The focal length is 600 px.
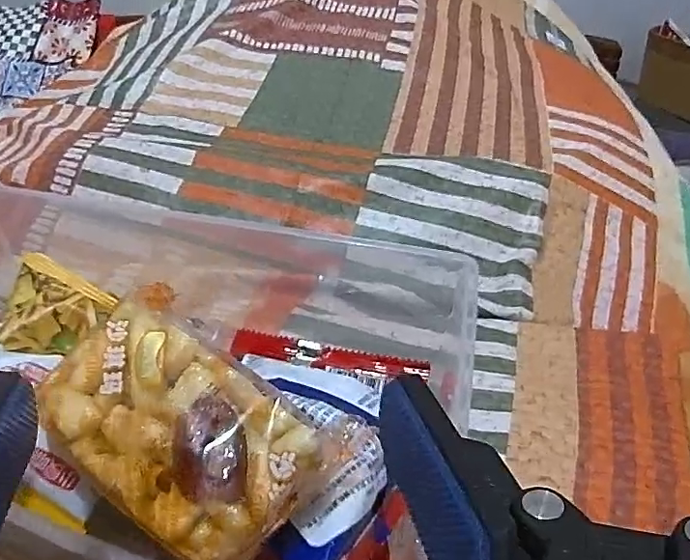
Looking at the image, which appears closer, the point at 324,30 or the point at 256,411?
the point at 256,411

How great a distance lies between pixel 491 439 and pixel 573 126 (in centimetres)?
29.2

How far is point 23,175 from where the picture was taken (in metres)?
0.386

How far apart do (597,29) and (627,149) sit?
4.104ft

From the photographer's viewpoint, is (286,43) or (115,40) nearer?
(286,43)

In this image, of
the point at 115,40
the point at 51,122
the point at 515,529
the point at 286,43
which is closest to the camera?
the point at 515,529

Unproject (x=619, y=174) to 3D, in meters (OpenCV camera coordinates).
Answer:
(0.216, -0.075, 0.423)

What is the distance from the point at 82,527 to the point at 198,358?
72 mm

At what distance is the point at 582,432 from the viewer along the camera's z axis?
0.866ft

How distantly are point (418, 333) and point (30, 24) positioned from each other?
3.007 feet

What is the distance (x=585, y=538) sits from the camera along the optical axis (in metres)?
0.077

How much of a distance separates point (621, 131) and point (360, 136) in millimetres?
231

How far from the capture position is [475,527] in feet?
0.265

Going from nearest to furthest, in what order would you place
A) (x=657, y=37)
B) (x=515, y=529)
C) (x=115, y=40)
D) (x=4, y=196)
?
(x=515, y=529)
(x=4, y=196)
(x=115, y=40)
(x=657, y=37)

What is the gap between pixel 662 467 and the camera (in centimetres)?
24.8

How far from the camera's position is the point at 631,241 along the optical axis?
397 millimetres

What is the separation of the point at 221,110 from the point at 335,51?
11.8 centimetres

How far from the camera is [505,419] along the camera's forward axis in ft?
0.883

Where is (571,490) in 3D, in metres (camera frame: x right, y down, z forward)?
(0.104, 0.091, 0.240)

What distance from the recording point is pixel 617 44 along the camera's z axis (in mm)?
859

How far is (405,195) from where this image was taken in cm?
38.7

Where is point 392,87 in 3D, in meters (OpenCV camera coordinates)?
(0.043, -0.153, 0.466)

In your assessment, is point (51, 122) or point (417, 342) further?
point (51, 122)
